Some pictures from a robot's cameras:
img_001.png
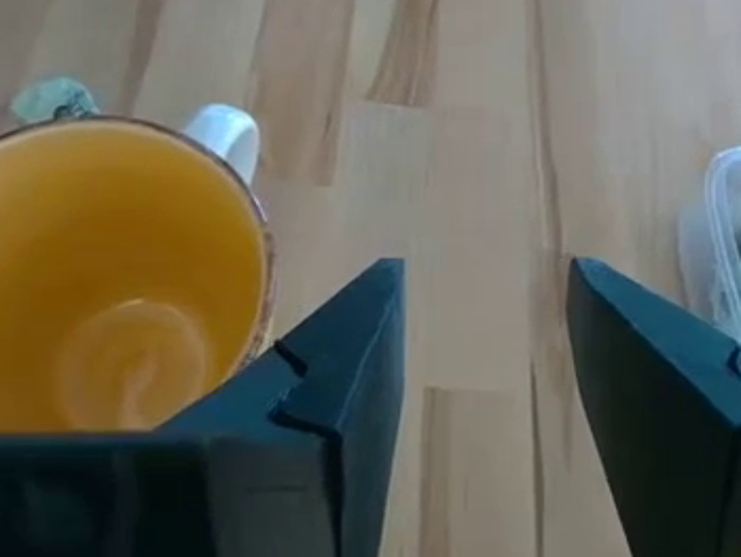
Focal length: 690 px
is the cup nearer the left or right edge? Left
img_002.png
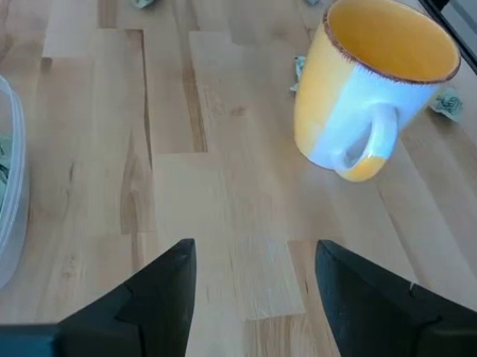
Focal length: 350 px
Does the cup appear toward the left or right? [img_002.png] Right
